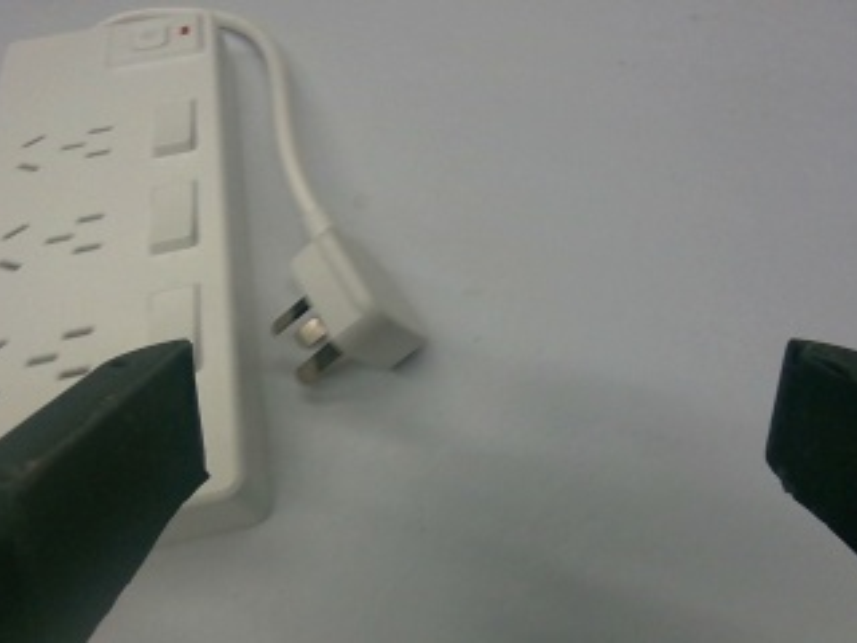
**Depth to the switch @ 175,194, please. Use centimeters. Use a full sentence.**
The image puts the switch @ 175,194 at a depth of 18.7 cm.

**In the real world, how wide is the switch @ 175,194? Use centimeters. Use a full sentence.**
From the image, the width of the switch @ 175,194 is estimated at 1.4 cm.

